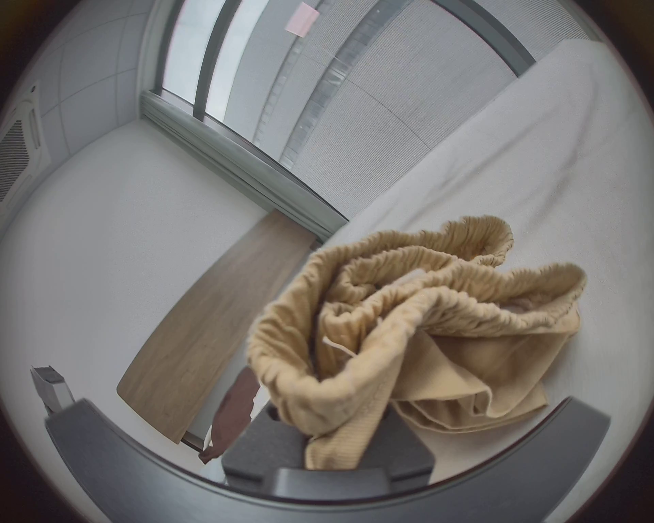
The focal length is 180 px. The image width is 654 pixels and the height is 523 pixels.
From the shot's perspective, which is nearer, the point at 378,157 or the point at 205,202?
the point at 378,157

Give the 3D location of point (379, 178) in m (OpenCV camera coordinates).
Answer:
(0.298, -0.468, 0.911)

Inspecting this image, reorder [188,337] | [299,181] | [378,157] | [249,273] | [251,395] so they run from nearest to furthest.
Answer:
[251,395] → [188,337] → [378,157] → [249,273] → [299,181]

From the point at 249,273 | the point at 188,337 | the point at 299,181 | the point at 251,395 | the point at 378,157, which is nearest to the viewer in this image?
the point at 251,395

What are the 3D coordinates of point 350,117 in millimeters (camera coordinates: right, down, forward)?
(129, -754, 759)

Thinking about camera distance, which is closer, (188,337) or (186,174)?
(188,337)

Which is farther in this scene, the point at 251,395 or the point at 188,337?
the point at 188,337

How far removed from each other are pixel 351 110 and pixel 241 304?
1168 mm

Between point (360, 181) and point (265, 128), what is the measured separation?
748 millimetres

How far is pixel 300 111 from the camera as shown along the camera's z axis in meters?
0.827

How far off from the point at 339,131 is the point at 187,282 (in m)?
1.182

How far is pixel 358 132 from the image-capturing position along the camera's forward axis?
796 mm

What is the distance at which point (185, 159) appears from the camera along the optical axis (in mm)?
1105

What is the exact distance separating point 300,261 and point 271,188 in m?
0.530

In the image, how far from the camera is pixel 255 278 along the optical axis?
3.211 ft

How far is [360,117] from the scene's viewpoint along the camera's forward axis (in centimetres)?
74.0

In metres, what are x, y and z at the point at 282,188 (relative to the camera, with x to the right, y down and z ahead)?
(-0.285, -0.481, 1.083)

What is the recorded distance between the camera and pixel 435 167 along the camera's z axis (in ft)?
1.525

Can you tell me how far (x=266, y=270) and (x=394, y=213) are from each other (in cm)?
79.2

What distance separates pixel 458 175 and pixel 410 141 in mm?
588

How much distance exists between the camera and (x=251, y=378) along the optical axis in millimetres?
429

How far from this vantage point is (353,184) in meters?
1.006

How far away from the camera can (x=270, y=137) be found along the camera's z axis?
3.342 ft
